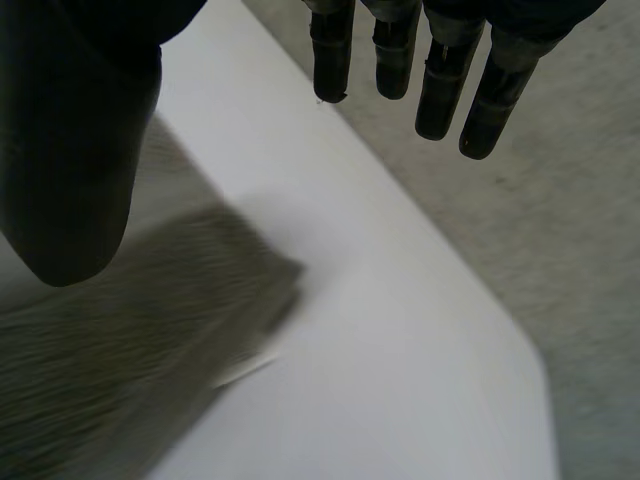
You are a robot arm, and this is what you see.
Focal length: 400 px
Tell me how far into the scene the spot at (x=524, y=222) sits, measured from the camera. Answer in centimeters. 52.0 centimeters
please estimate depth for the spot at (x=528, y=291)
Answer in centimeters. 54.8 centimeters
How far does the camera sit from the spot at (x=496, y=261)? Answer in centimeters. 55.2 centimeters
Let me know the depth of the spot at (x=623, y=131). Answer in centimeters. 44.5 centimeters
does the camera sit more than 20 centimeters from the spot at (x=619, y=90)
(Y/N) Y
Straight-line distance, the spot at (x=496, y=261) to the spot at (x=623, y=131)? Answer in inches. 8.3 inches
